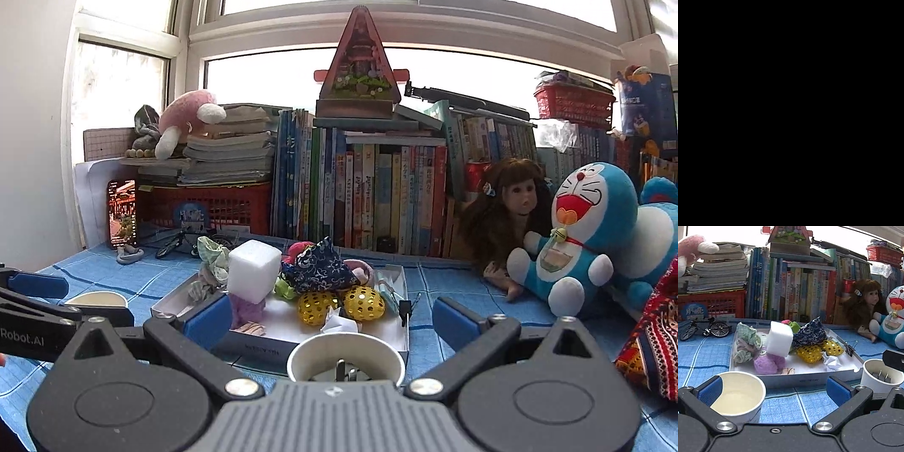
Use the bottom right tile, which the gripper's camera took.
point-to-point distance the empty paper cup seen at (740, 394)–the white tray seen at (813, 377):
6 in
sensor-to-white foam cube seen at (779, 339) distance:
14 in
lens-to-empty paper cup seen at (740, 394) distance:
8 in
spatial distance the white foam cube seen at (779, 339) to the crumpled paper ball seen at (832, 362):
5 in
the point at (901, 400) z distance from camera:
3 in
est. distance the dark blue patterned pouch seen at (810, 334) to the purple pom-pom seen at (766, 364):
5 in
